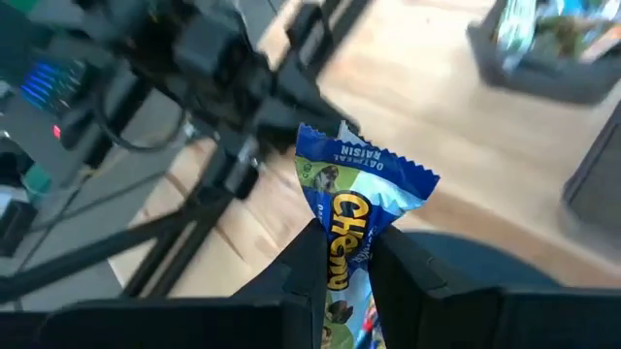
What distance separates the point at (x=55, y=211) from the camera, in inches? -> ~98.3 inches.
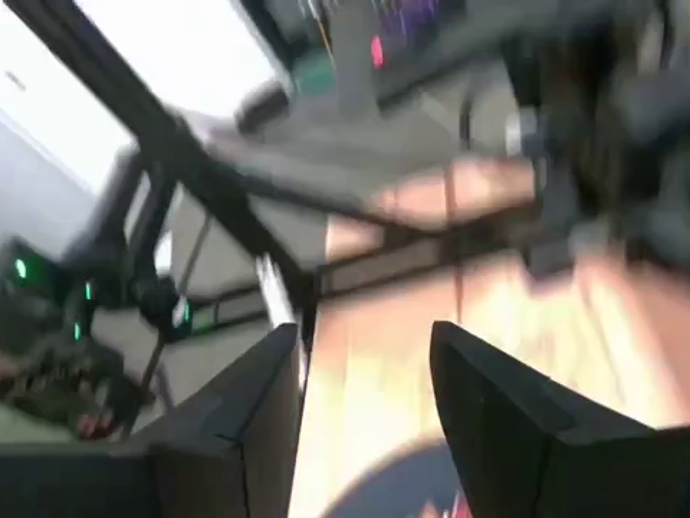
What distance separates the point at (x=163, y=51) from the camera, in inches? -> ~128.8 inches.
